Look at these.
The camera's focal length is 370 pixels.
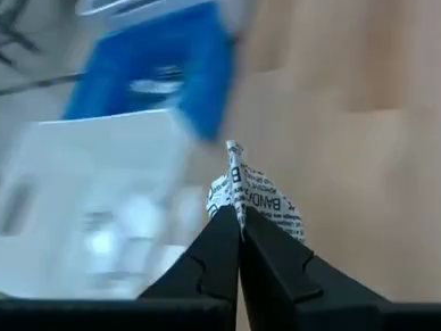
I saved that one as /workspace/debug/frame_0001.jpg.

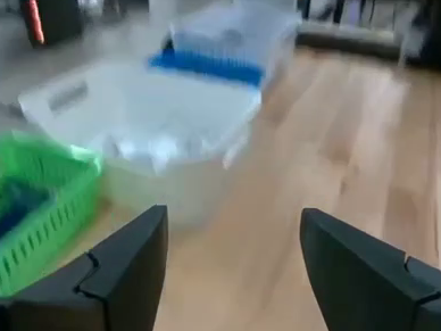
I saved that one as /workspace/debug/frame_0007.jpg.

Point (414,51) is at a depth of 26.0 inches.
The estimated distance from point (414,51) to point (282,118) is 13.6 inches.
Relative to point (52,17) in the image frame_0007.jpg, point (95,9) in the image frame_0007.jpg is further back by 32.8 inches.
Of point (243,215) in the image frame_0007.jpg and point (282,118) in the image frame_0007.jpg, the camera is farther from point (282,118) in the image frame_0007.jpg.
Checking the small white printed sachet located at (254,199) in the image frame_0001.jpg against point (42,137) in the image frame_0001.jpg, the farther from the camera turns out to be point (42,137) in the image frame_0001.jpg.
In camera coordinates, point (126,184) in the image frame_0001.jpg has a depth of 12.9 inches.
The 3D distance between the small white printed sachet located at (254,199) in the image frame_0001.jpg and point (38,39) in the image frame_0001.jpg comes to 146.8 inches.
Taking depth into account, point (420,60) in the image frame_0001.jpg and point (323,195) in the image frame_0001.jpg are 4.1 inches apart.
